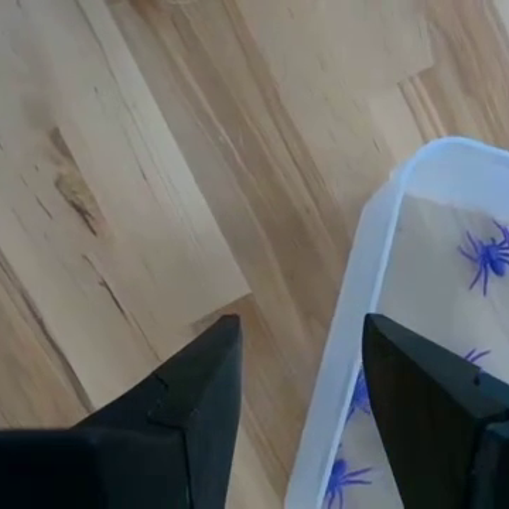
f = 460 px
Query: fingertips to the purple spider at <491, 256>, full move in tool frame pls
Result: Right by 9.7 cm, down by 2.3 cm, forward by 11.0 cm.
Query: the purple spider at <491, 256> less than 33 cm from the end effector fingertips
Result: Yep.
